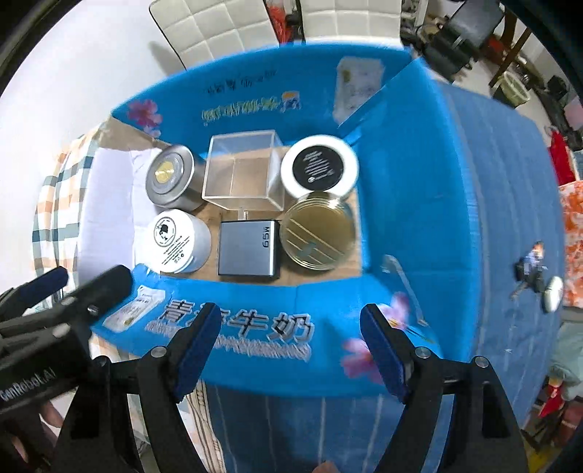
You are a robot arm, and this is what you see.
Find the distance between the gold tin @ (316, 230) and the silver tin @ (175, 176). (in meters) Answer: Around 0.135 meters.
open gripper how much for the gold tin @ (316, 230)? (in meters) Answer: Around 0.054 meters.
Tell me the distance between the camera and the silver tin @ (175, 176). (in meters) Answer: Around 0.178 meters.
